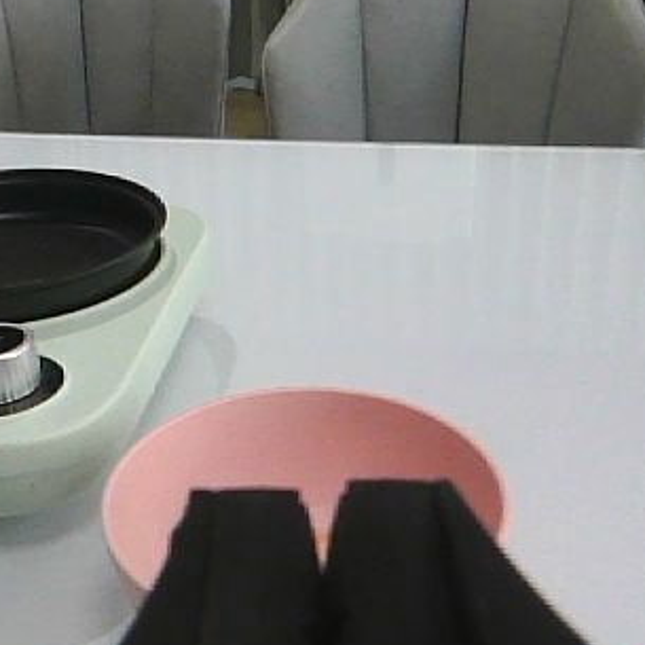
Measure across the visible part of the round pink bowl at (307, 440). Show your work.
Physical size ~ 13.0 cm
Edge pixels: (103, 507), (478, 446)
Size in pixels = sqrt((478 - 103)**2 + (507 - 446)**2) = 380 px
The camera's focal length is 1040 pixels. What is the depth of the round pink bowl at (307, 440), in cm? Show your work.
Depth = focal length * physical size / size in pixels = 1040 * 13.0 / 380 = 35.6 cm
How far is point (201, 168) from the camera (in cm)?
84.5
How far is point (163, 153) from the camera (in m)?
0.883
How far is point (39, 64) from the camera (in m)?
1.782
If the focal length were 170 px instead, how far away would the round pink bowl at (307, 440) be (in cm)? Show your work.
Depth = focal length * physical size / size in pixels = 170 * 13.0 / 380 = 5.8 cm
